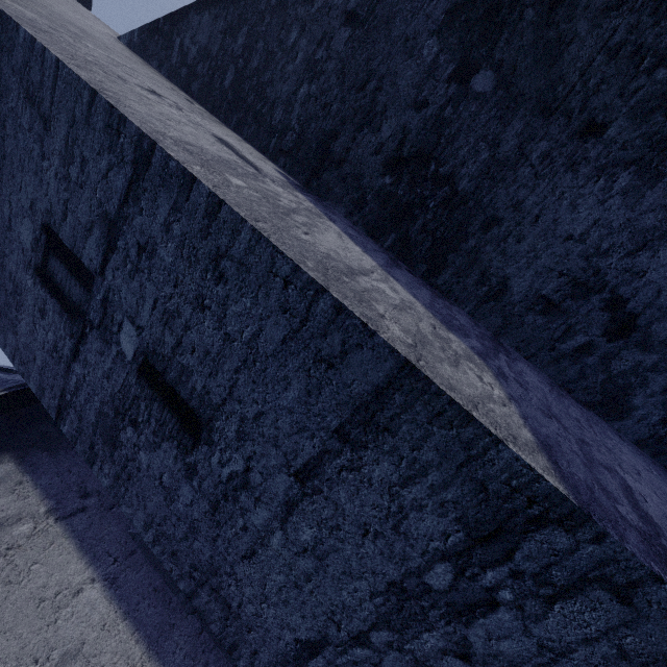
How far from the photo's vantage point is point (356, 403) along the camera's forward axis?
2016 millimetres

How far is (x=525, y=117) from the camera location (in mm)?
3322

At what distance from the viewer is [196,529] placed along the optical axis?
9.81 ft

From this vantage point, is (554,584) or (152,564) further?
(152,564)

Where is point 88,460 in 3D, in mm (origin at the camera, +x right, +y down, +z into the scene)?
(-2671, 1378, 3629)

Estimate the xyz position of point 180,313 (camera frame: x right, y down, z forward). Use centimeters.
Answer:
(-117, -16, 254)

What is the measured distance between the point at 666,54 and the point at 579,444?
3014 mm

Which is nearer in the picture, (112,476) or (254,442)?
(254,442)

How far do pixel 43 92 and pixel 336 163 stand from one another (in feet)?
9.45

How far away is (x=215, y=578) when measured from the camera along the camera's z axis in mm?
3006

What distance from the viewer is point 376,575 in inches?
86.5

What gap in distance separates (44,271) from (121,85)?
191 cm

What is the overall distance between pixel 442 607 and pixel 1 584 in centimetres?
411

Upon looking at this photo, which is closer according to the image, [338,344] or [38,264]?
[338,344]

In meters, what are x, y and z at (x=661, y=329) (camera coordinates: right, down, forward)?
(3.13, -0.03, 3.19)

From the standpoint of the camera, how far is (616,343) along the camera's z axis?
11.0 ft

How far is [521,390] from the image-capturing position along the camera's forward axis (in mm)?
2639

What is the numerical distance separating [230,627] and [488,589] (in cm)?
249

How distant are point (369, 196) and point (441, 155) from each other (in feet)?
3.01

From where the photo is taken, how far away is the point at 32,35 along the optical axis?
269 cm

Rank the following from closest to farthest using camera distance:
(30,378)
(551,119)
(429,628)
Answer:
(429,628) → (551,119) → (30,378)

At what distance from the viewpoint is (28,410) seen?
4441 mm

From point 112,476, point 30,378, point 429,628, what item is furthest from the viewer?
point 30,378
